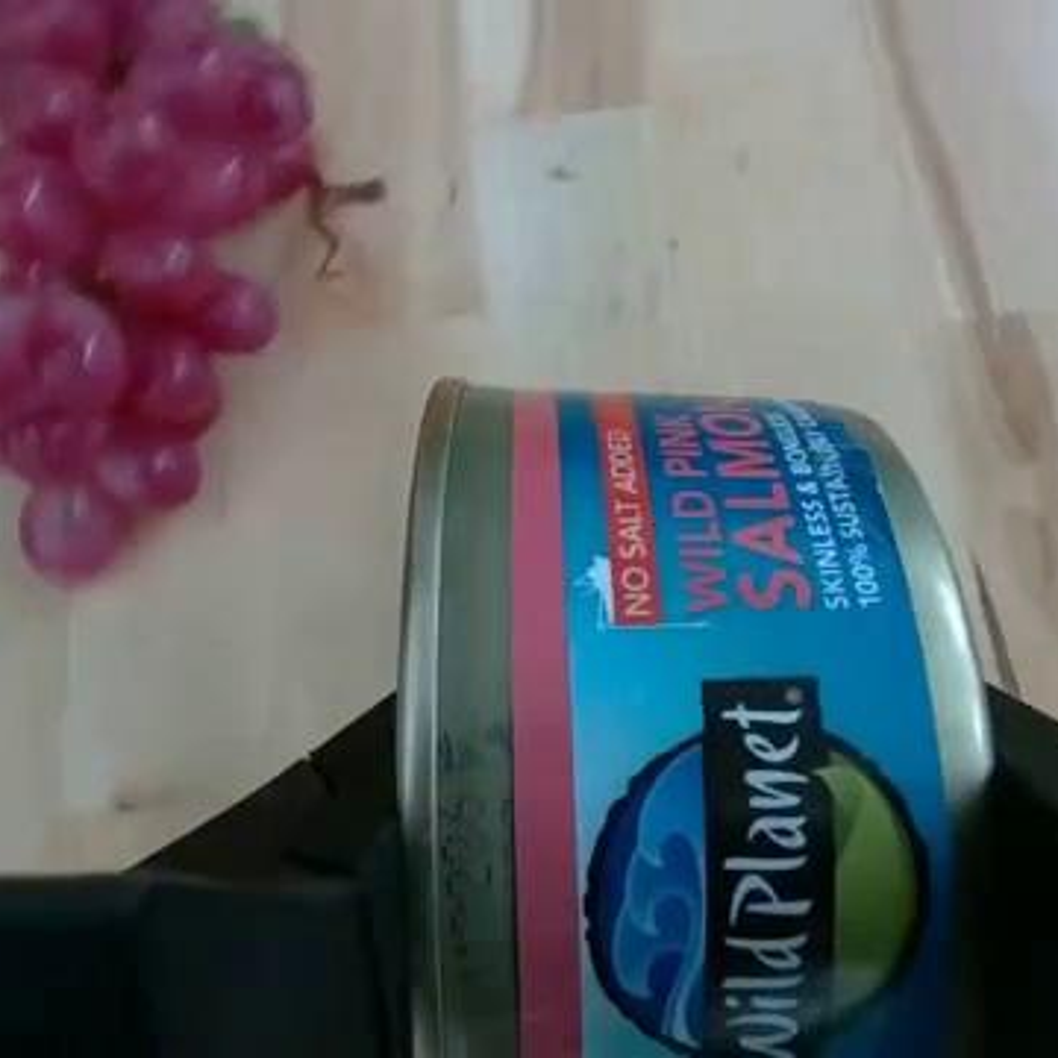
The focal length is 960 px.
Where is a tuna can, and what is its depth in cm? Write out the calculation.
Pixel: (697, 753)
Endpoints: (401, 720), (985, 720)
Size in the image = 985 − 401 = 584 px
True size ≈ 4.4 cm
Depth = focal length × true size / size in the image = 960 × 4.4 / 584 = 7.2 cm
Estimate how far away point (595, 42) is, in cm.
22.3
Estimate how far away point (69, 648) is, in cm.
18.4
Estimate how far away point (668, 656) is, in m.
0.070
